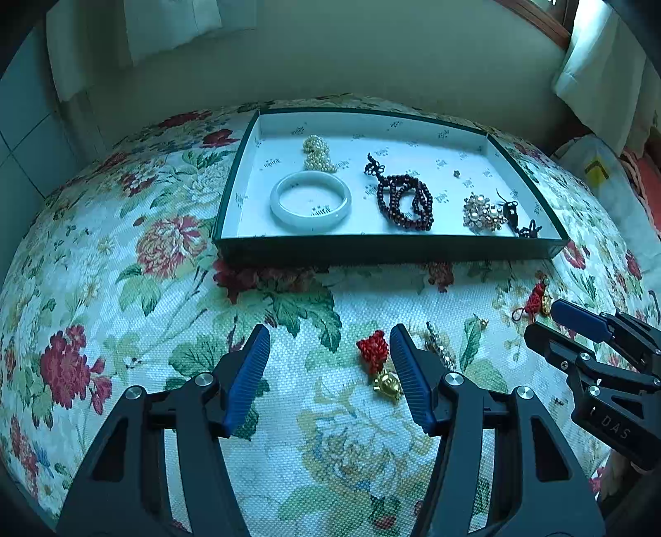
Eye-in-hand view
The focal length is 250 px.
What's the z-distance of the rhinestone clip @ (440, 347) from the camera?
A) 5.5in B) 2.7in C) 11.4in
A
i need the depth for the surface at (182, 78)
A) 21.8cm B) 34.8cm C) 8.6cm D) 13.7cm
B
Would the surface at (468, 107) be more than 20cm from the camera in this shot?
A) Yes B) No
A
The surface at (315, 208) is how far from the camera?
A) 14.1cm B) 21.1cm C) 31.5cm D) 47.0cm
B
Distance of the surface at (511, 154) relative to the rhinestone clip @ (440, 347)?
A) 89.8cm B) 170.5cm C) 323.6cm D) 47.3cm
D
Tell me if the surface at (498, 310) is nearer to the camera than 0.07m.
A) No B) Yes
A
